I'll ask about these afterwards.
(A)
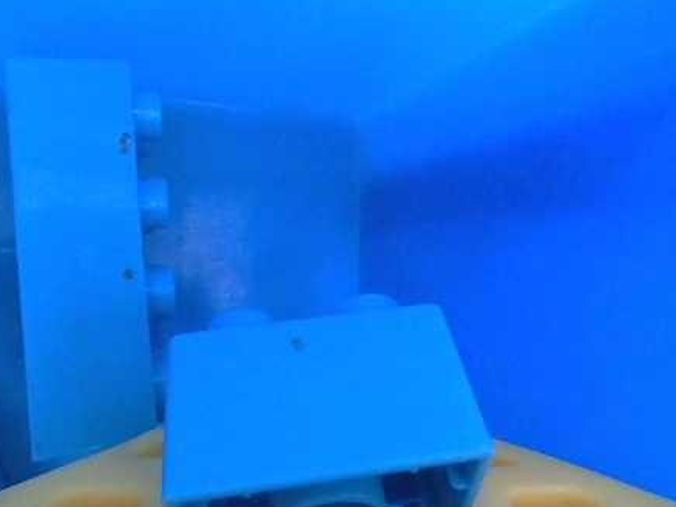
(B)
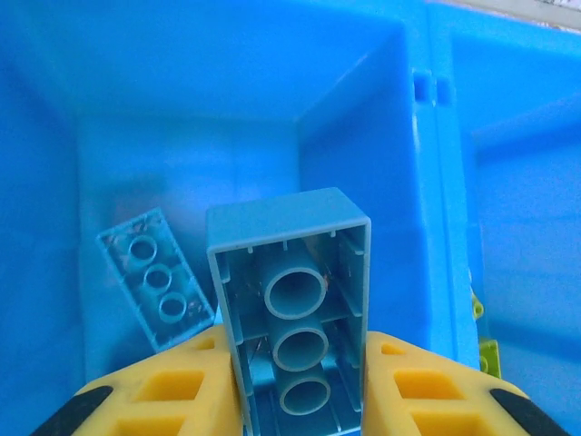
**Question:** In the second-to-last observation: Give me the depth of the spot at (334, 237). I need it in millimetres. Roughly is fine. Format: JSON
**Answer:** {"estimate_mm": 144}

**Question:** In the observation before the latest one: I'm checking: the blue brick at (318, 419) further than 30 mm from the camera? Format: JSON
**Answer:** {"estimate": true}

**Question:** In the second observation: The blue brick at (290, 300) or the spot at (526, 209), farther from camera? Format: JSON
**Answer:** {"estimate": "spot at (526, 209)"}

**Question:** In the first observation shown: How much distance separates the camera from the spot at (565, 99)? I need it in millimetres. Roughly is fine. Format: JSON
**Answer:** {"estimate_mm": 89}

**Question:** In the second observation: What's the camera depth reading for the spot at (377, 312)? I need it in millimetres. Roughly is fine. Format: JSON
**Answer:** {"estimate_mm": 150}

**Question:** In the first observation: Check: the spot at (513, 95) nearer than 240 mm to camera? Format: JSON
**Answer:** {"estimate": true}

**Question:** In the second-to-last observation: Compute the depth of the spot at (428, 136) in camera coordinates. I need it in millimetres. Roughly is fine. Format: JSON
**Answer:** {"estimate_mm": 119}

